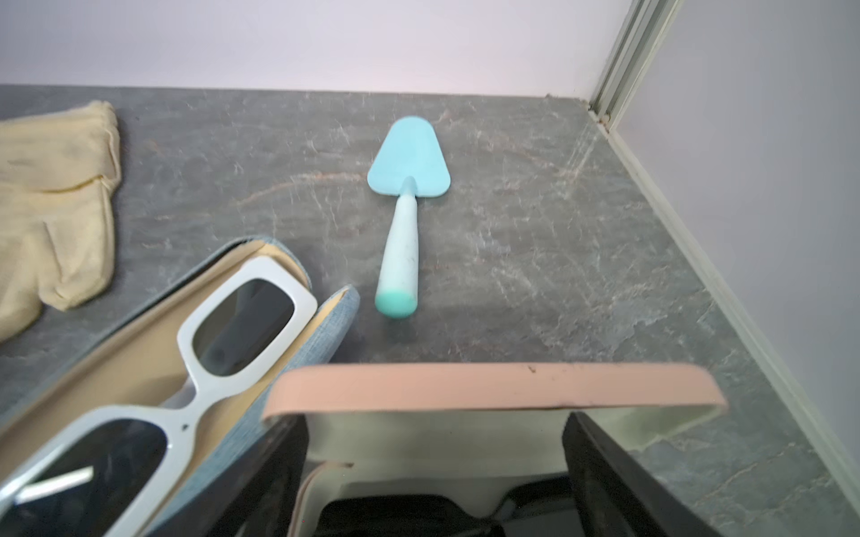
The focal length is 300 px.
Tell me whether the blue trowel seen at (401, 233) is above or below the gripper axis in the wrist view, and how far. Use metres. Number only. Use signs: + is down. -0.009
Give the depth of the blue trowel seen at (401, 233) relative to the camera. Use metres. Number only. 0.215
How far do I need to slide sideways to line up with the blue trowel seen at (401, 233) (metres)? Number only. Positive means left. 0.023
